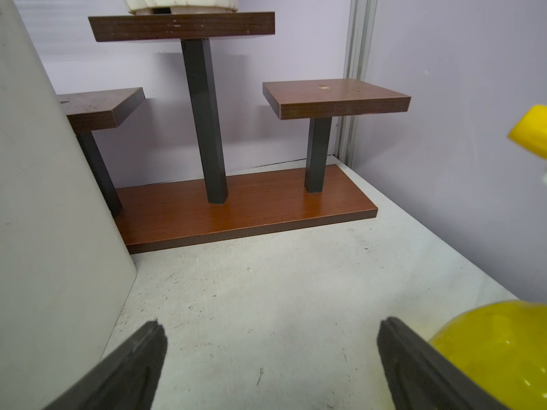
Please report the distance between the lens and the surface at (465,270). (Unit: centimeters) Approximately 27.6 centimeters.
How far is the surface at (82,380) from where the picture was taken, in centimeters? That's 6.4 centimeters.
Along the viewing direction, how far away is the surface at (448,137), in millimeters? Maybe 306 millimeters.
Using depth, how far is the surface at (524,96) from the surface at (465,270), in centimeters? Somewhere around 17.9 centimeters.
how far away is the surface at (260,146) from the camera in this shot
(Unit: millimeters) Roughly 461 millimeters.
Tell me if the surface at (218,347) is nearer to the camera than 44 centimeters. Yes.
